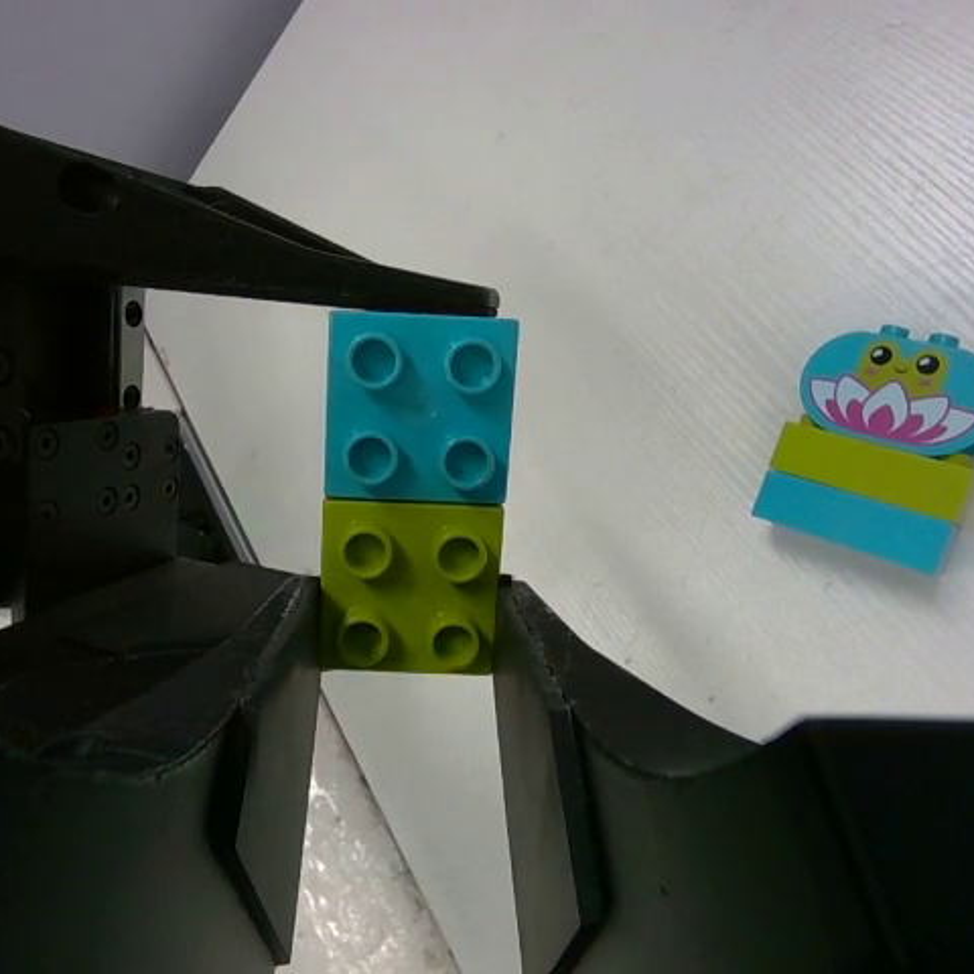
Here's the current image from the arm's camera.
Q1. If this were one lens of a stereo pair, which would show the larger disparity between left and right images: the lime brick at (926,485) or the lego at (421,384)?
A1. the lego

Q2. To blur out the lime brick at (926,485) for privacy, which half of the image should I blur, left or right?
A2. right

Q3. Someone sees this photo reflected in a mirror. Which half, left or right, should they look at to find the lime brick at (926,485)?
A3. left

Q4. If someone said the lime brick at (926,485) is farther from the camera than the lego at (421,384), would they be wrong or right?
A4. right

